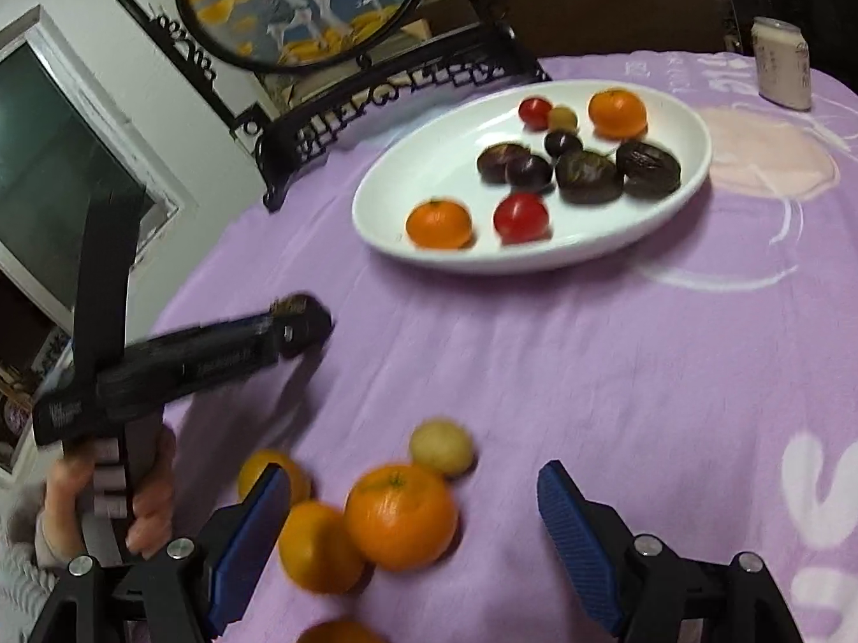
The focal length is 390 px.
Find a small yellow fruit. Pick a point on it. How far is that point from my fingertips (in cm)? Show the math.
Where the fingertips would meet: pixel (420, 473), depth ≈ 12.9 cm
Small yellow fruit: pixel (442, 445), depth ≈ 14.4 cm
Forward = object depth - fingertip depth = 14.4 - 12.9 = 1.5 cm
Right of the fingertips ≈ 0.8 cm
Down from the fingertips ≈ -0.7 cm
Distance = sqrt(forward^2 + right^2 + down^2) = sqrt(1.5^2 + 0.8^2 + (-0.7)^2) = 1.8 cm
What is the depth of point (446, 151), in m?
0.311
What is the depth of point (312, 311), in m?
0.234
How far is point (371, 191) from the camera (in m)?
0.283
